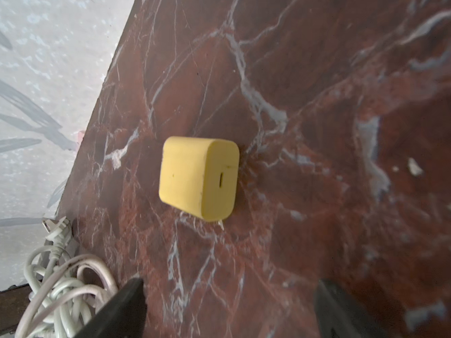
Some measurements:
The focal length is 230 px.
**How far must the end effector move forward until its tips are level with the yellow plug?
Options: 2.9 inches | 1.7 inches**
1.7 inches

**Is the gripper's aim off the yellow plug by no more than 0.6 inches?
Options: Yes | No**
No

